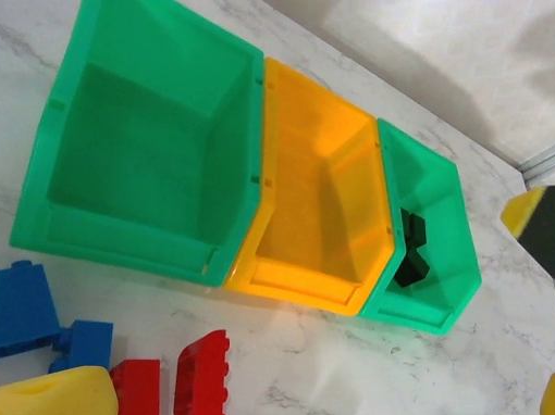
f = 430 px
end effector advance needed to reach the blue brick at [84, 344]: 3.9 in.
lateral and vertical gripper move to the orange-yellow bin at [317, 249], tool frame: Left 0.5 in, down 4.4 in.
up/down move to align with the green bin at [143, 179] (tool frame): Down 1.2 in.
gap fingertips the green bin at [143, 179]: 10.6 in.
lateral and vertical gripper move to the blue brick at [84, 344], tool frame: Left 5.0 in, down 3.0 in.
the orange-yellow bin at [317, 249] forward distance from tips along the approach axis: 10.9 in.
